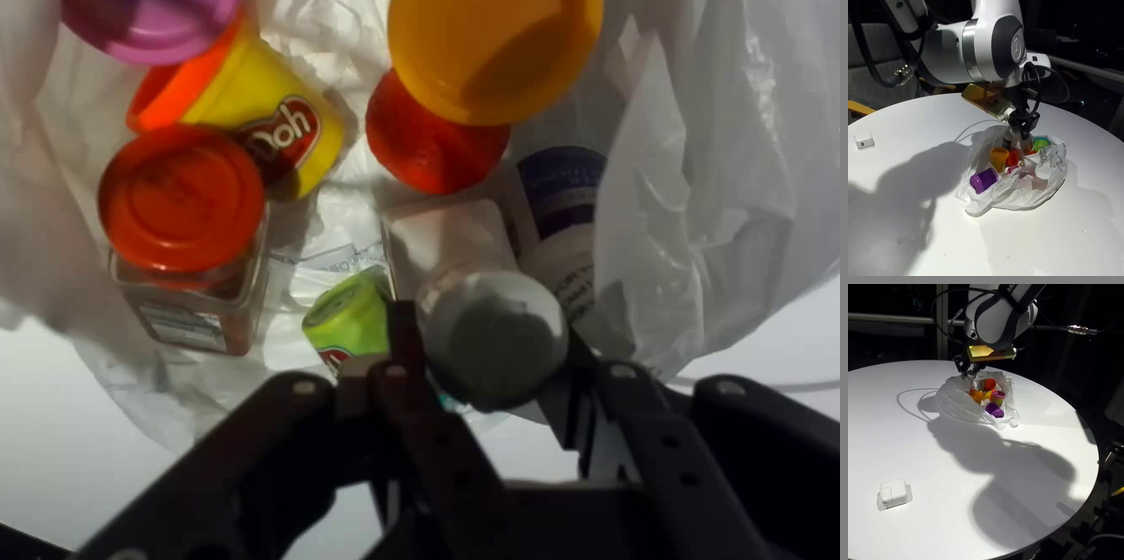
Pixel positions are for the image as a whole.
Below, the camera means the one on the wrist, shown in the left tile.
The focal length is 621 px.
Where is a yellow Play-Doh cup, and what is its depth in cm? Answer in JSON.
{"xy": [277, 119], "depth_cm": 18.3}
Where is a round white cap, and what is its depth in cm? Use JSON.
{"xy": [499, 323], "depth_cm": 13.6}
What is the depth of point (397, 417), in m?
0.10
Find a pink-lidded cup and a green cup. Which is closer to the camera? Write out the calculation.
Pink-lidded cup: pixel (154, 8), depth: about 15.0 cm
Green cup: pixel (349, 319), depth: about 22.9 cm
Comparison: 15.0 < 22.9
Answer: pink-lidded cup
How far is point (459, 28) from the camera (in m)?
0.15
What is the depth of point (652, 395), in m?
0.12
